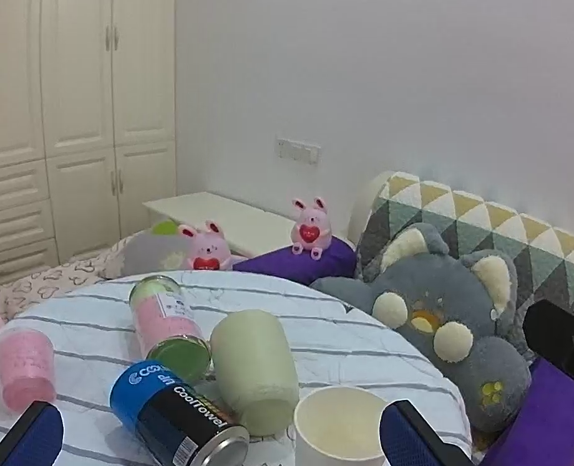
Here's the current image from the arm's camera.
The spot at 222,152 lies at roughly 195 cm from the camera.
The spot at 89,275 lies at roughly 143 cm from the camera.
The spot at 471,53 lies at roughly 104 cm from the camera.
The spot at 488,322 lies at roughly 80 cm from the camera.
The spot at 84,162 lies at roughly 184 cm from the camera.
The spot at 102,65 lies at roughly 177 cm from the camera.
